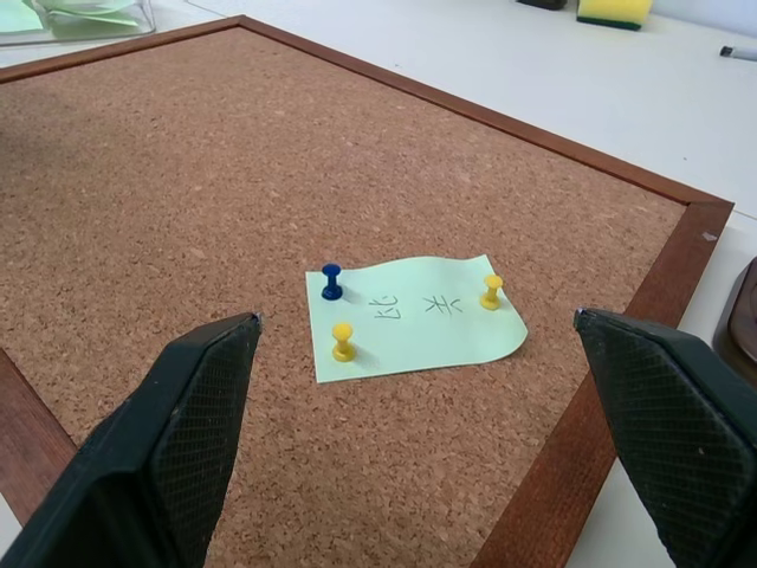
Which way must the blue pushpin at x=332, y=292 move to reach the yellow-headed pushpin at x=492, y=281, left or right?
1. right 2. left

1. right

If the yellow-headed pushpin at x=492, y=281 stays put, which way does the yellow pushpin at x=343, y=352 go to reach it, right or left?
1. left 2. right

2. right

